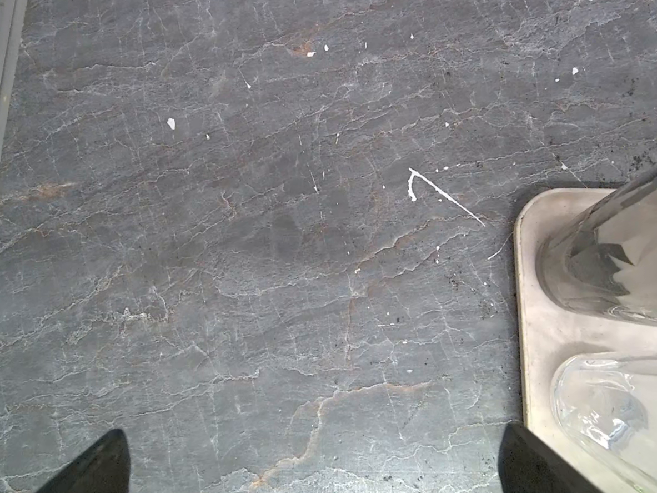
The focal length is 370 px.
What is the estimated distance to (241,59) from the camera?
317 millimetres

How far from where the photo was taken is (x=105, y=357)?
27.9 cm

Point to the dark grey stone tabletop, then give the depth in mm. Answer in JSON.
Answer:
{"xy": [245, 270], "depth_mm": 286}

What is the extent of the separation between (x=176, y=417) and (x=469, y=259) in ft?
0.79

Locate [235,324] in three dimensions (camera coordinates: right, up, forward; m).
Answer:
(-0.071, -0.054, 0.280)

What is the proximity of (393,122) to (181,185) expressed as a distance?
178 mm

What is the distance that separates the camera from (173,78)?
31.6 centimetres

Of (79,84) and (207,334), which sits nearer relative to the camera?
(207,334)

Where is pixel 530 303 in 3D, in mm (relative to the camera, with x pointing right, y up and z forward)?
(143, -37, 272)

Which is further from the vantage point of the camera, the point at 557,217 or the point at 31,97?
the point at 31,97

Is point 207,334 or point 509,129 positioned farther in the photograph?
point 509,129

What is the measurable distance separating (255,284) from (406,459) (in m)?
0.16

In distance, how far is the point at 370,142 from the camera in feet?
0.99

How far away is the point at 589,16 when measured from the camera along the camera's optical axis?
314mm

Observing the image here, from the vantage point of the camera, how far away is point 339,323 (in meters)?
0.28

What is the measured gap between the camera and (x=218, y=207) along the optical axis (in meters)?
0.29

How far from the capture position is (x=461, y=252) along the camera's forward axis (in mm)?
284

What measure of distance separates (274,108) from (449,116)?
14.3 cm
